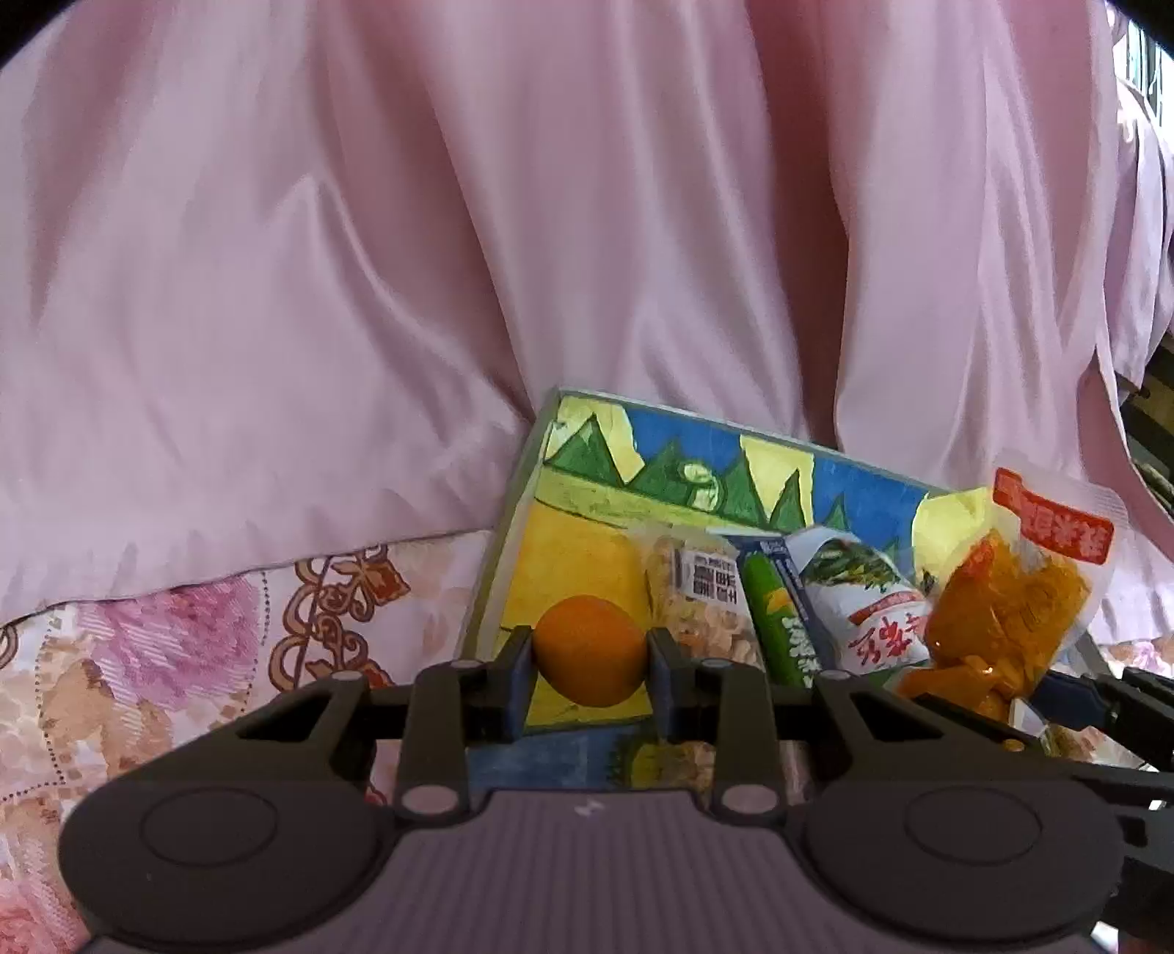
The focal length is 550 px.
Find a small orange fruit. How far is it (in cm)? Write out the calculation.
Pixel: (588, 647)
Endpoints: (548, 609), (632, 693)
Size in pixels = sqrt((632 - 548)**2 + (693 - 609)**2) = 119 px
Physical size ~ 3.0 cm
Distance from the camera = focal length * physical size / size in pixels = 550 * 3.0 / 119 = 13.9 cm
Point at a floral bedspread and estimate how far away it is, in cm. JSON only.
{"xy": [173, 684], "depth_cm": 14.5}
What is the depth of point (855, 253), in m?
0.28
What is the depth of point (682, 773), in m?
0.15
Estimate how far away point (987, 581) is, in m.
0.14
